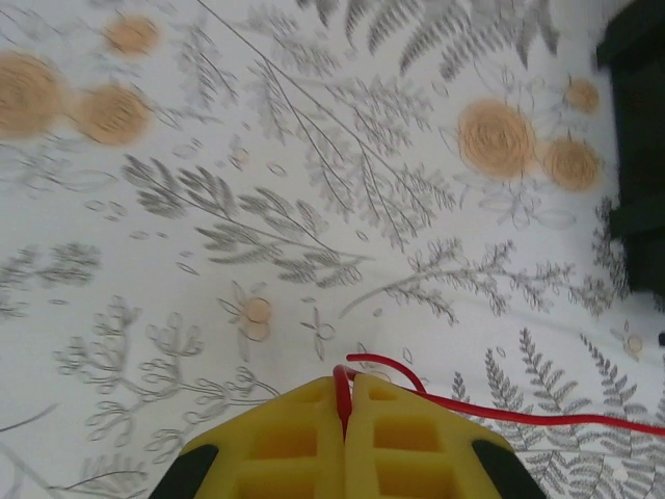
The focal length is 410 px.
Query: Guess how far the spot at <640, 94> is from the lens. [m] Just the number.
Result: 0.192
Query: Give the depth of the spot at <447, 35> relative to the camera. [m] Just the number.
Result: 0.203
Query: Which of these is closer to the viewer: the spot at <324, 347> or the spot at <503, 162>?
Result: spot at <324, 347>
